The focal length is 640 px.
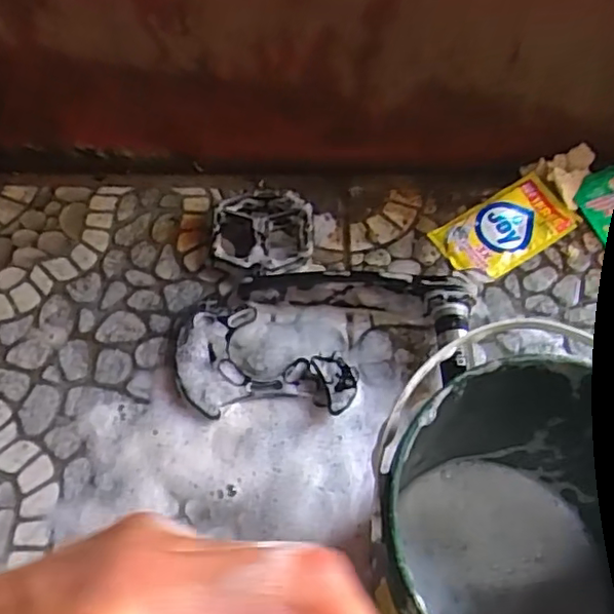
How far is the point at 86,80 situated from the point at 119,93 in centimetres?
3.1

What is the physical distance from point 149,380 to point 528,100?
44.1 centimetres

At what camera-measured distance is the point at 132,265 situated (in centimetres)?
62.0

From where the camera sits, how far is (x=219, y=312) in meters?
0.581

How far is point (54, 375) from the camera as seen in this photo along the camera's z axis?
559 mm

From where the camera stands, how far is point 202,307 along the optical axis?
58.1cm

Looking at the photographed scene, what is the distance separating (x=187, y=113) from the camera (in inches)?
25.05

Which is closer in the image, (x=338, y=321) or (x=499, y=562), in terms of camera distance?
(x=499, y=562)

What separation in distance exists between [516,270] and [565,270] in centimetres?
4.7

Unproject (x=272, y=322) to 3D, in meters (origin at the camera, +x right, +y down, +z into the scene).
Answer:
(-0.032, 0.015, 0.588)

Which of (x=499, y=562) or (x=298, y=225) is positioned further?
(x=298, y=225)

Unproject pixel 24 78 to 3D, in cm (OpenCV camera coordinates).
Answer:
(-26.4, -21.3, 59.3)

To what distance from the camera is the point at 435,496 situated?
1.556 ft

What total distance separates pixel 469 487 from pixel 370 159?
0.360 metres

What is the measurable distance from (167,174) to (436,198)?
0.949 ft

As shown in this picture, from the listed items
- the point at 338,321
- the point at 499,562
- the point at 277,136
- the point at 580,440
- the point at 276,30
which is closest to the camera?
the point at 580,440

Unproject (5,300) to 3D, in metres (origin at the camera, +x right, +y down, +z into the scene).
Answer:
(-0.284, -0.006, 0.598)

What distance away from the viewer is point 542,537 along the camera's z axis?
46.1 cm

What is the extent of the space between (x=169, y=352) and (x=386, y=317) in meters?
0.199

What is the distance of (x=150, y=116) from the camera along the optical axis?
637 millimetres

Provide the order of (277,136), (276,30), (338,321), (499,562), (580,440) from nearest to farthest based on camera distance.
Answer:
(580,440) < (499,562) < (276,30) < (338,321) < (277,136)

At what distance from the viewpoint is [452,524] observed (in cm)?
46.3

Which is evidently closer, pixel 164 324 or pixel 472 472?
pixel 472 472
